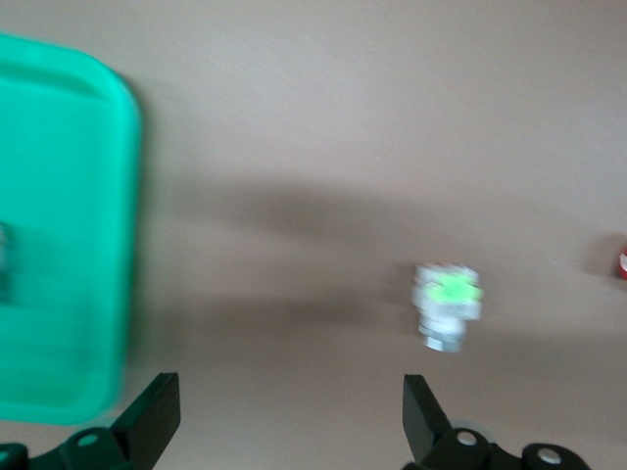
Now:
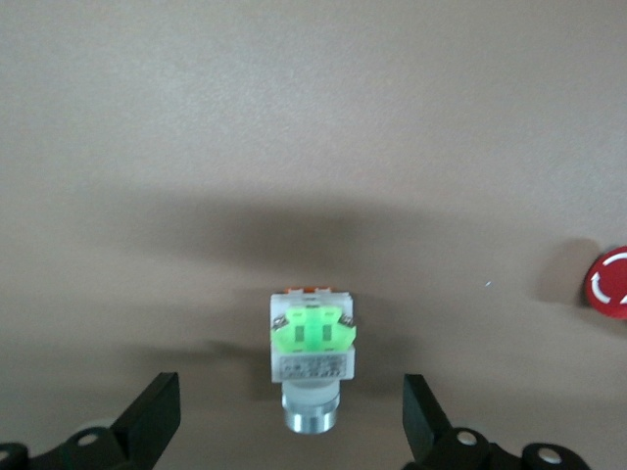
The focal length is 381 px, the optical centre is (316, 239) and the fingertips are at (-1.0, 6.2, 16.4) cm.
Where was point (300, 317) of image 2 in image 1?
[449, 282]
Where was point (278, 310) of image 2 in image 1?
[431, 277]
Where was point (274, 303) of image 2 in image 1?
[425, 272]
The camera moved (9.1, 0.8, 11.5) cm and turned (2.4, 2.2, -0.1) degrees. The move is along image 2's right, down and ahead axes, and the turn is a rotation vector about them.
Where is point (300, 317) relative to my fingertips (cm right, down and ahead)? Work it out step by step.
In image 1: (449, 282)
Lens distortion: small
Corrected for the turn = (449, 282) rotated by (-2.4, -2.2, 0.1) degrees = (433, 298)
Parallax in x = 433 − 300 = 133 px
Pixels from centre = 433 − 316 = 117 px
Depth = (focal length × move right − pixels from centre × move ahead) / parallax = (381 × 9.1 − 117 × 11.5) / 133 = (3467.1 − 1345.5) / 133 = 2121.6 / 133 = 16.0 cm
Right of the camera = (x − centre x) × depth / focal length = (300 − 316) × 16.0 / 381 = -0.7 cm
Down from the camera = (y − centre y) × depth / focal length = (317 − 239) × 16.0 / 381 = 3.3 cm
Offset = (right, down, depth) − fingertips = (-0.7, 3.3, 16.0) − (-1.0, 6.2, 16.4) = (0.3, -2.9, -0.4) cm
Would the fingertips close on that exact spot? no
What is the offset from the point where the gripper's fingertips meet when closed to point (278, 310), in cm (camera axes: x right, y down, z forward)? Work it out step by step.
In image 1: (431, 277)
Lens distortion: small
Corrected for the turn = (431, 277) rotated by (-2.4, -2.2, 0.1) degrees = (416, 293)
Parallax in x = 416 − 278 = 138 px
Pixels from centre = 416 − 316 = 100 px
Depth = (focal length × move right − pixels from centre × move ahead) / parallax = (381 × 9.1 − 100 × 11.5) / 138 = (3467.1 − 1150) / 138 = 2317.1 / 138 = 16.8 cm
Right of the camera = (x − centre x) × depth / focal length = (278 − 316) × 16.8 / 381 = -1.7 cm
Down from the camera = (y − centre y) × depth / focal length = (310 − 239) × 16.8 / 381 = 3.1 cm
Offset = (right, down, depth) − fingertips = (-1.7, 3.1, 16.8) − (-1.0, 6.2, 16.4) = (-0.7, -3.1, 0.4) cm
Would the fingertips close on that exact spot? no
